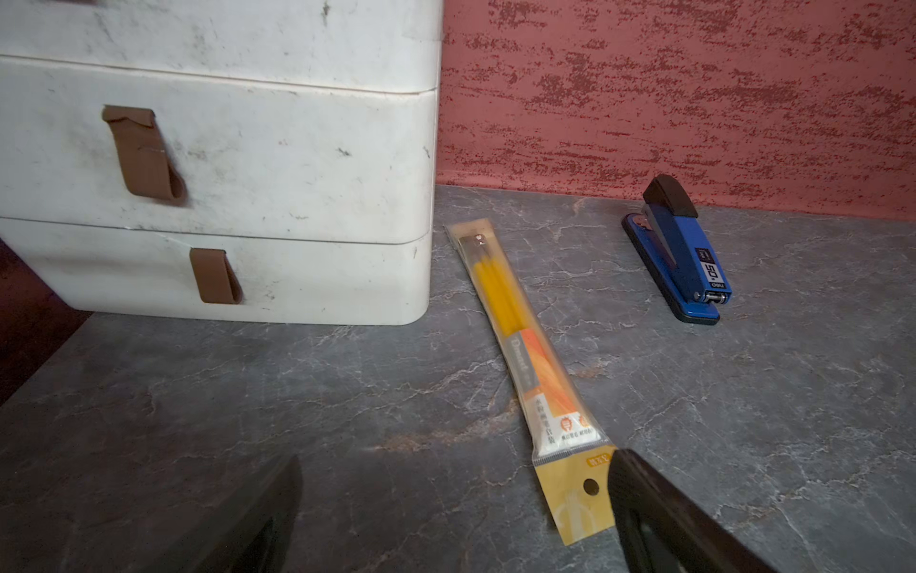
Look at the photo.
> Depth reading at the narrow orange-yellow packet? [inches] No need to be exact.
In this image, the depth of the narrow orange-yellow packet is roughly 7 in.
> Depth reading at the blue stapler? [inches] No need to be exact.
In this image, the depth of the blue stapler is roughly 12 in.
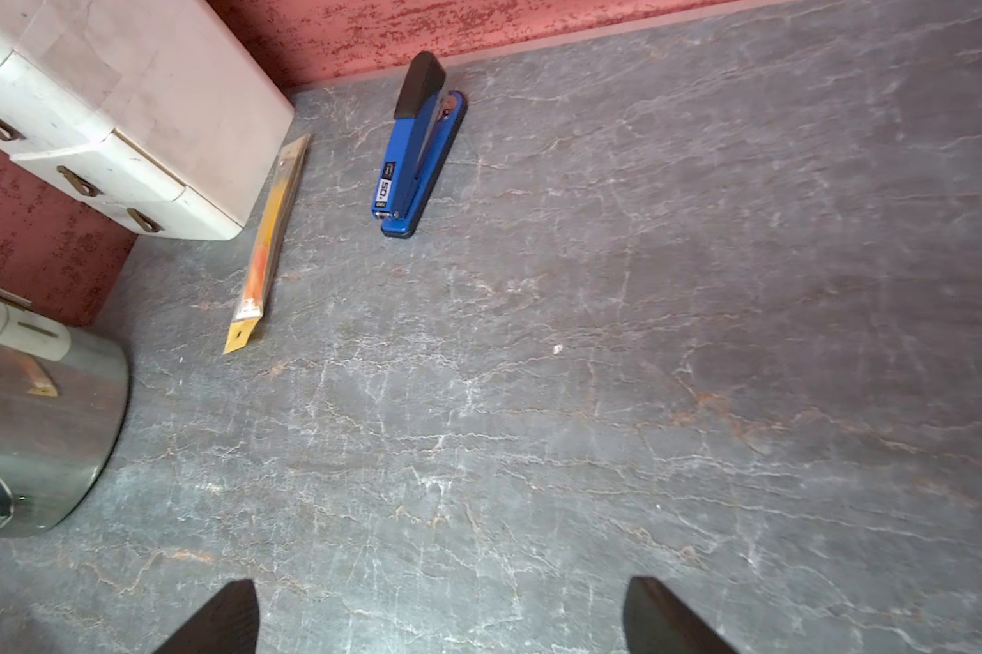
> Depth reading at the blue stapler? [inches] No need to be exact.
In this image, the depth of the blue stapler is roughly 16 in.
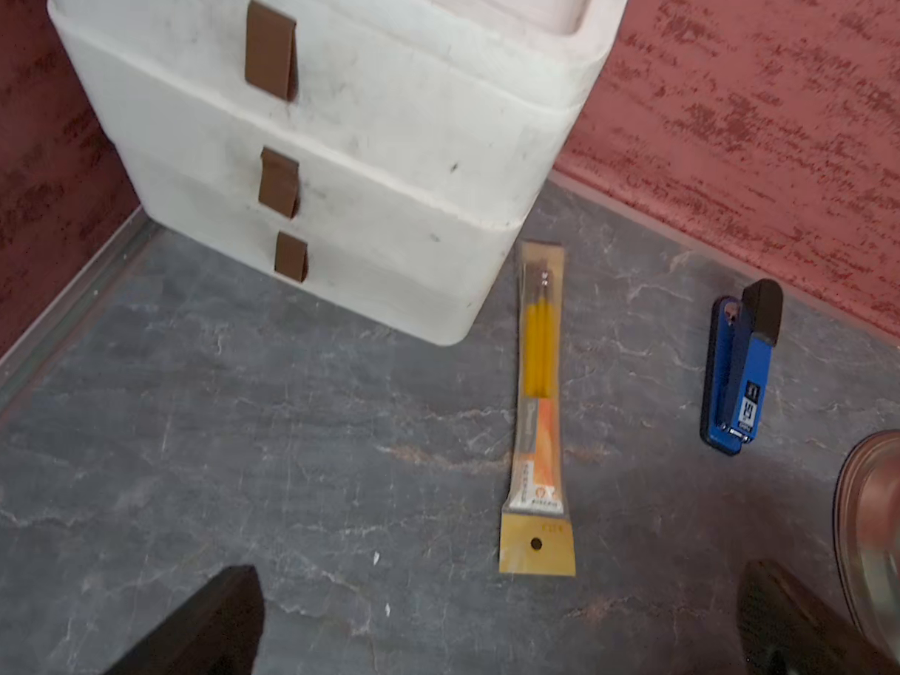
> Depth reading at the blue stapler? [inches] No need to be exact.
In this image, the depth of the blue stapler is roughly 18 in.
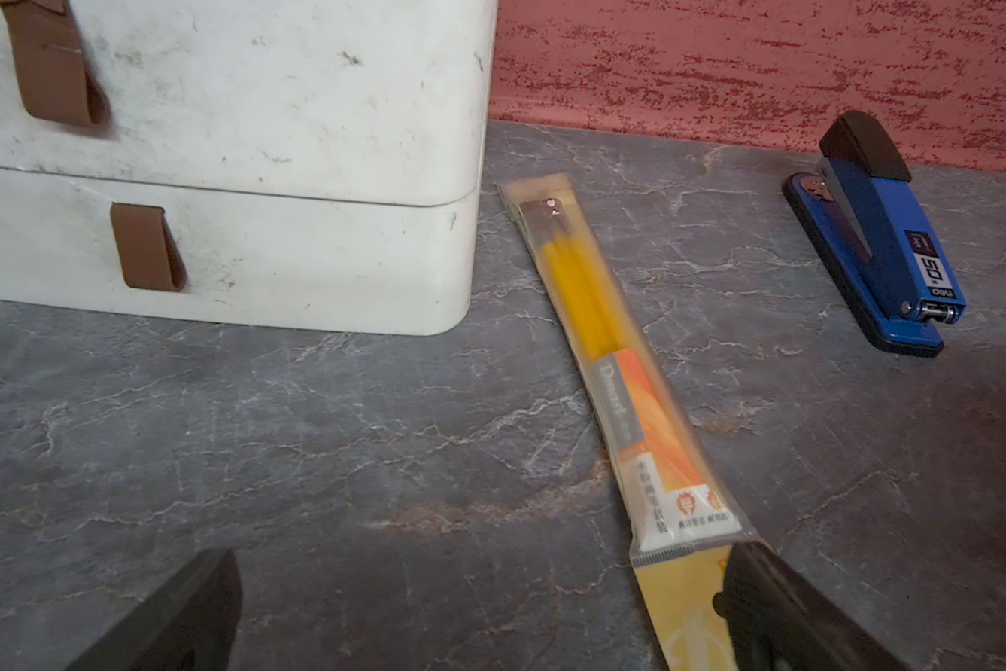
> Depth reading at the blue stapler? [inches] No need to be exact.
In this image, the depth of the blue stapler is roughly 12 in.
